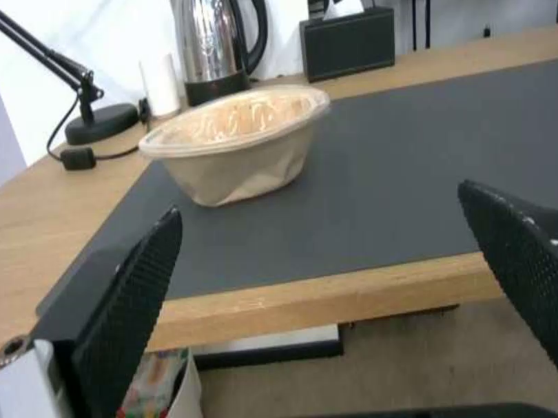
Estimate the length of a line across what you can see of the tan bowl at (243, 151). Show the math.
Actual size ≈ 12.3 cm
Endpoints: (225, 97), (258, 195)
Apparent size = √((258 − 225)² + (195 − 97)²) = 103 px
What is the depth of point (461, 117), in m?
0.444
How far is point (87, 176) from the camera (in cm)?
53.6
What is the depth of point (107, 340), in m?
0.078
